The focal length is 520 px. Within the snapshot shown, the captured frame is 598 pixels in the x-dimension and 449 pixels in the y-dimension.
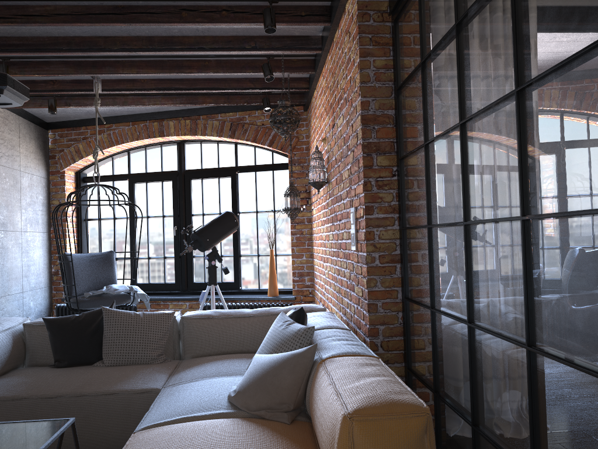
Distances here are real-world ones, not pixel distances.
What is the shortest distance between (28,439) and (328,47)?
10.2ft

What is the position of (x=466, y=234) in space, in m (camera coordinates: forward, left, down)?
(1.93, -0.63, 0.03)

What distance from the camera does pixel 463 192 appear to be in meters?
1.93

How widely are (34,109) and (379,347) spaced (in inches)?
198

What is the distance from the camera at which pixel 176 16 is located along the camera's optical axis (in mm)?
3430

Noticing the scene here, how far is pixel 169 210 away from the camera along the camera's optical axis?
43576mm

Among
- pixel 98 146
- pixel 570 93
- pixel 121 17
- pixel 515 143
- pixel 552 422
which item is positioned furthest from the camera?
pixel 98 146

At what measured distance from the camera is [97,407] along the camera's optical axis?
2.79 metres

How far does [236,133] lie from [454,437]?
177 inches

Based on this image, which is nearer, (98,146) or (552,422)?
(552,422)

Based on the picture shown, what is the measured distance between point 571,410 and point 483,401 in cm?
55

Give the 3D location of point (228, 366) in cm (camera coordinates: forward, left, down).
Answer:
(304, 42, 82)

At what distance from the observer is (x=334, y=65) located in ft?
12.3

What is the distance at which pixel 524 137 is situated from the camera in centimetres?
150

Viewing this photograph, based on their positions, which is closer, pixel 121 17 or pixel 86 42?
pixel 121 17

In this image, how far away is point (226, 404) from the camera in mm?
2331

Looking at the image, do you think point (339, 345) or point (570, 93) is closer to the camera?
point (570, 93)

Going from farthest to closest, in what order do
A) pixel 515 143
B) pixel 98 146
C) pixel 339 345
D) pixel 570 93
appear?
1. pixel 98 146
2. pixel 339 345
3. pixel 515 143
4. pixel 570 93

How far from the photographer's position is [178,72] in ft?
14.6

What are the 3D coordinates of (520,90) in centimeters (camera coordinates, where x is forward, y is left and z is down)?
(151, -65, -40)

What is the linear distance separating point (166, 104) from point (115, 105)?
523 mm

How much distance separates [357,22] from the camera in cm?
287

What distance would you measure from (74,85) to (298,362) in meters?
3.86
